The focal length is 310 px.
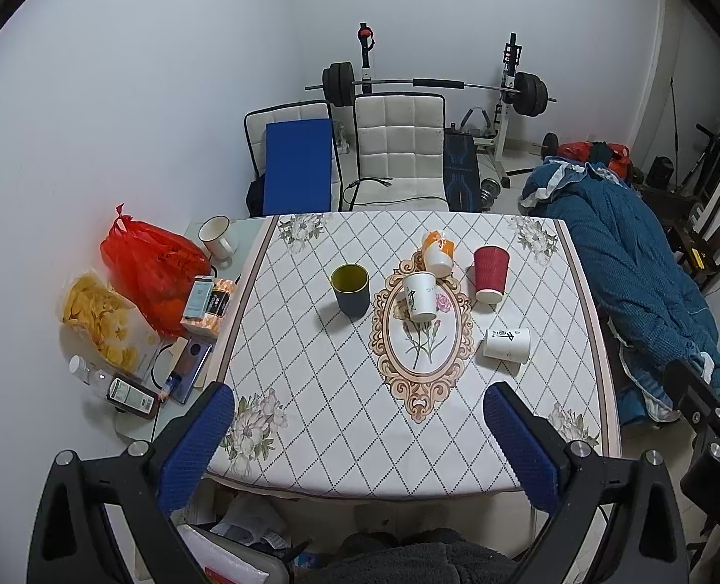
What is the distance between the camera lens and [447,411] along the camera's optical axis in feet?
1.75

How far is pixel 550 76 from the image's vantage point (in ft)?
5.21

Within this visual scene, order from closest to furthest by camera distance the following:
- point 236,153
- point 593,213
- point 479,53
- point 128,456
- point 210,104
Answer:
1. point 128,456
2. point 210,104
3. point 236,153
4. point 593,213
5. point 479,53

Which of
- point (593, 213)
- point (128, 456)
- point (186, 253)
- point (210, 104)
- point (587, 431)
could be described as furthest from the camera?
point (593, 213)

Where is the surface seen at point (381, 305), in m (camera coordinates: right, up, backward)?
(0.048, -0.029, -0.676)

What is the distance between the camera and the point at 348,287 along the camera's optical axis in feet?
2.07

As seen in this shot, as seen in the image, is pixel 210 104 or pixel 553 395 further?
pixel 210 104

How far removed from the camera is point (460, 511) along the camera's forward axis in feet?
3.12

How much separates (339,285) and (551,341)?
19.03 inches

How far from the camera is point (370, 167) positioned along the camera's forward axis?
1.38m

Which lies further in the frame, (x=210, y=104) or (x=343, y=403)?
(x=210, y=104)

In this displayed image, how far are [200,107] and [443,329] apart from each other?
1.08m

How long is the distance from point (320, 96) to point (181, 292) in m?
1.92

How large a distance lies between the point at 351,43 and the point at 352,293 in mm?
2011

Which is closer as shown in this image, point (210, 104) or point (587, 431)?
point (587, 431)

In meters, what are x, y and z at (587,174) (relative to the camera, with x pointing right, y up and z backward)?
(1.372, 0.712, -1.378)

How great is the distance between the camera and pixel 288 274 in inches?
29.42

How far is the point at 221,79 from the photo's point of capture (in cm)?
92.1

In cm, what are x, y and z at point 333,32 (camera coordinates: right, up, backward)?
(-17.5, 178.3, -153.4)

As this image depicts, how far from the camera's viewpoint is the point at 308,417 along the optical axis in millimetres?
549

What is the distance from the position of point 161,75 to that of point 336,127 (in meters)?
1.69

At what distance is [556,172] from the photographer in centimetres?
148.2

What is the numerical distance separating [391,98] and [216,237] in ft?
3.11
